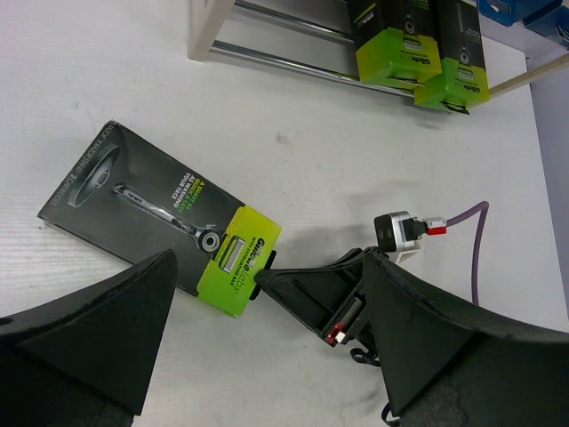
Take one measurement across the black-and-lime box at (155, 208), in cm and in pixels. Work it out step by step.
Physical size ≈ 18.0 cm
Opposite edges: (72, 168), (265, 263)
Size in the image = √((265 - 72)² + (263 - 168)²) = 215 px
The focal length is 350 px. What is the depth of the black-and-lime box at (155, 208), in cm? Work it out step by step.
Depth = focal length × physical size / size in the image = 350 × 18.0 / 215 = 29.3 cm
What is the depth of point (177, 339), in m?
0.34
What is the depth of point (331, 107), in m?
0.47
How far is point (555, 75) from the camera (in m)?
0.75
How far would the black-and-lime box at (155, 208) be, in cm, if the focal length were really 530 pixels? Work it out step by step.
Depth = focal length × physical size / size in the image = 530 × 18.0 / 215 = 44.4 cm
